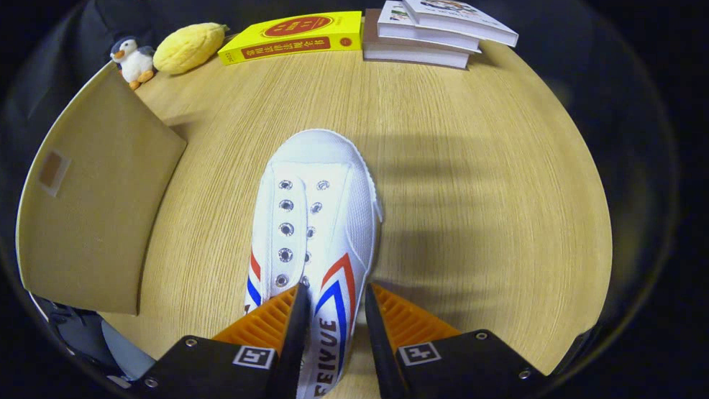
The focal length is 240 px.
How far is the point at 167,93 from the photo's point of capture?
0.334 metres

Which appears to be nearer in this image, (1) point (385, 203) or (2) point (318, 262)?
(2) point (318, 262)

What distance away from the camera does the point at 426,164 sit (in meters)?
0.209

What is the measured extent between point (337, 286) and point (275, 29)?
0.509m

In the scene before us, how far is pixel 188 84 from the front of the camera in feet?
1.093

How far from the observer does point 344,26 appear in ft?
1.011

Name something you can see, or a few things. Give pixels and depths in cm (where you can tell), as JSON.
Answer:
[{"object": "white canvas shoe", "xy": [316, 213], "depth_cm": 14.9}, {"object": "storage box", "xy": [93, 213]}, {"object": "yellow plush", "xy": [188, 47], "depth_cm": 29.7}, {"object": "yellow book", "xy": [295, 36], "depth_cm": 30.0}, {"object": "wooden table", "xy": [482, 213], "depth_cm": 18.3}, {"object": "small penguin toy", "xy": [133, 60]}]

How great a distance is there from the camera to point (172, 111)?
291 mm

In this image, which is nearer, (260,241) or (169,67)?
(260,241)

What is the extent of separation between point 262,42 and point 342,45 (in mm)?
144

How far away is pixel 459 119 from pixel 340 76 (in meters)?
0.175

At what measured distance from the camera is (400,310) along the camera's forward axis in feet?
0.363

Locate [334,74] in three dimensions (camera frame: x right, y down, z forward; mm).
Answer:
(-25, -205, 293)

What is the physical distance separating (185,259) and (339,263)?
0.529ft

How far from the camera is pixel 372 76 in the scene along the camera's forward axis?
0.938ft

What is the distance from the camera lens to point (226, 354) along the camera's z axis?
0.194 ft

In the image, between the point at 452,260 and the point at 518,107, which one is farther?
the point at 518,107

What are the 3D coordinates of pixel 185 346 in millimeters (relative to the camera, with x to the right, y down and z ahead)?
(-64, 68, 56)
